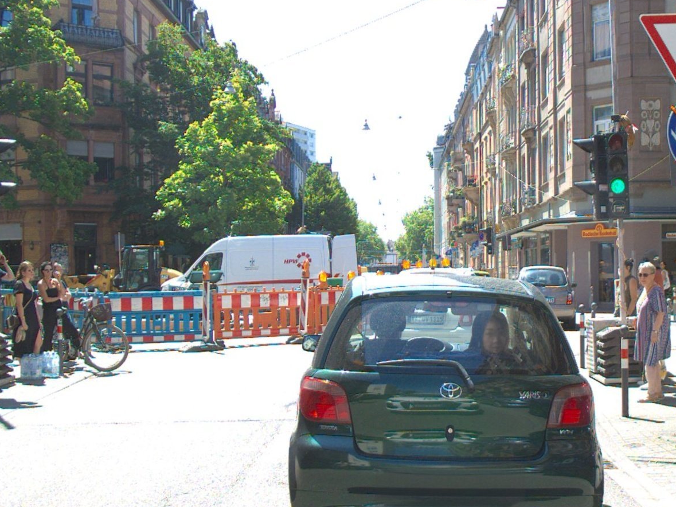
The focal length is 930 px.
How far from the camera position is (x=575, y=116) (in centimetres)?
3395

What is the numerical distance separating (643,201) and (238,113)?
17.1 metres

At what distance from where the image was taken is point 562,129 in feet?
123

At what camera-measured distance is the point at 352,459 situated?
4.41m

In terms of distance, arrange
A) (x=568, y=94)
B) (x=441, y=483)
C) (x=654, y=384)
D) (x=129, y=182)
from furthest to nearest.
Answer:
(x=129, y=182) → (x=568, y=94) → (x=654, y=384) → (x=441, y=483)

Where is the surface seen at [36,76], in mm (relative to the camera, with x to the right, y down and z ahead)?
(-14310, -8024, 45716)

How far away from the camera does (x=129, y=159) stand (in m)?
47.4

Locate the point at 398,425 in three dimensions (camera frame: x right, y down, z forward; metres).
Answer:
(0.29, 0.79, 4.43)

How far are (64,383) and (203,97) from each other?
3322cm

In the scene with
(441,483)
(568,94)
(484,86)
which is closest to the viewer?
(441,483)

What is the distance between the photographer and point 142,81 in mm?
50105

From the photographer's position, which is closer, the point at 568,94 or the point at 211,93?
the point at 568,94

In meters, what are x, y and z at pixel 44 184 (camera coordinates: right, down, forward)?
(-11.84, -2.64, 38.71)

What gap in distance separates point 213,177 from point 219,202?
156cm

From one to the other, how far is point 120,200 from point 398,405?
42930 mm

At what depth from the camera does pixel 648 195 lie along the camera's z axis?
32237mm

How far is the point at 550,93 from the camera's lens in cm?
3859

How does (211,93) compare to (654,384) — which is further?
(211,93)

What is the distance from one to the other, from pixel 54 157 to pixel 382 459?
37.9 m

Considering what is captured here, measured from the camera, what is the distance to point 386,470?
4.29 m

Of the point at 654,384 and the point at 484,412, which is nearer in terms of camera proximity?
the point at 484,412

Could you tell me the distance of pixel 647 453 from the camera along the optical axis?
797 cm

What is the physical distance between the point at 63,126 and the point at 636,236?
2682 cm
